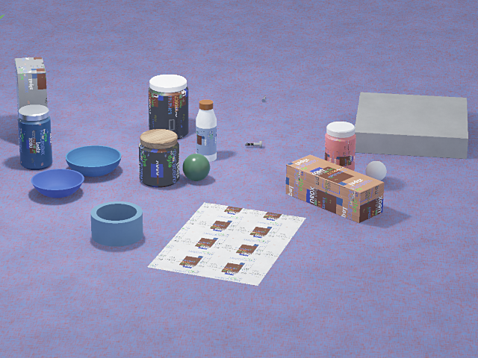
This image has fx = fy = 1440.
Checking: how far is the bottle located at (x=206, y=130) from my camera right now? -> About 3.02 m.
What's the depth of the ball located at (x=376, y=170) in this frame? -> About 2.93 m.
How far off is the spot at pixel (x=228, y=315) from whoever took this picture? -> About 2.44 m.
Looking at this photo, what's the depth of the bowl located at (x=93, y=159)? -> About 3.03 m.
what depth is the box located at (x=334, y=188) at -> About 2.80 m.
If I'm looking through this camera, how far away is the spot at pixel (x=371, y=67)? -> About 3.61 m.
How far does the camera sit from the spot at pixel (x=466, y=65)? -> About 3.63 m.
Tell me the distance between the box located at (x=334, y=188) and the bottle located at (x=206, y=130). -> About 0.36 m.
